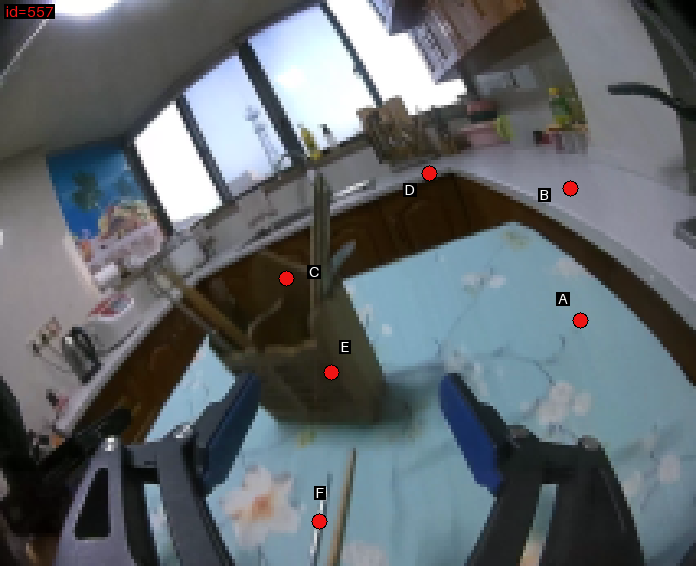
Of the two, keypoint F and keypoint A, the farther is keypoint A.
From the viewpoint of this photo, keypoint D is 111.3 cm away.
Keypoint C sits 27.6 cm from the camera.
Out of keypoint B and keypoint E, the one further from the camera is keypoint B.
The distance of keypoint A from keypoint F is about 33.9 cm.
